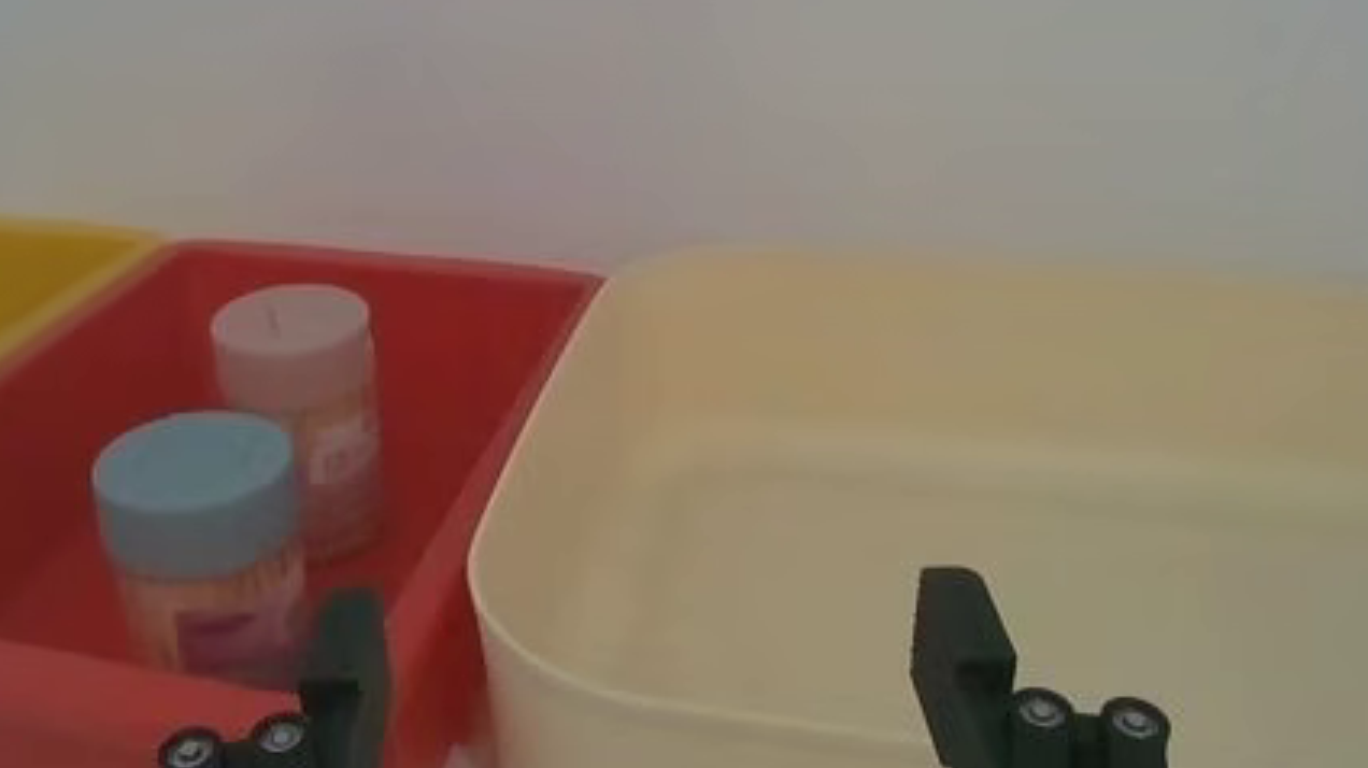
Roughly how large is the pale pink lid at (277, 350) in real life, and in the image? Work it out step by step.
True size ~ 4.5 cm
Edges: (219, 360), (368, 335)
Size in the image = sqrt((368 - 219)**2 + (360 - 335)**2) = 151 px
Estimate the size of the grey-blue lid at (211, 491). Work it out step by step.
True size ~ 4.8 cm
Edges: (97, 513), (294, 477)
Size in the image = sqrt((294 - 97)**2 + (513 - 477)**2) = 200 px
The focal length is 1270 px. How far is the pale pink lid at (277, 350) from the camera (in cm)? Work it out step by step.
Depth = focal length * true size / size in the image = 1270 * 4.5 / 151 = 37.8 cm
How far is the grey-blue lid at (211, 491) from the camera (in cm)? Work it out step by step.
Depth = focal length * true size / size in the image = 1270 * 4.8 / 200 = 30.5 cm
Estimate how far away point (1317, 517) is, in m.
0.437
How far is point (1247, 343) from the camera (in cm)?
44.6
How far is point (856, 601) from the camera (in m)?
0.406
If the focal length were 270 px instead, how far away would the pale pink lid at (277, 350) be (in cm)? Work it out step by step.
Depth = focal length * true size / size in the image = 270 * 4.5 / 151 = 8.0 cm
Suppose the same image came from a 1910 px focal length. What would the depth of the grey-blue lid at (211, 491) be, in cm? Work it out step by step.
Depth = focal length * true size / size in the image = 1910 * 4.8 / 200 = 45.8 cm
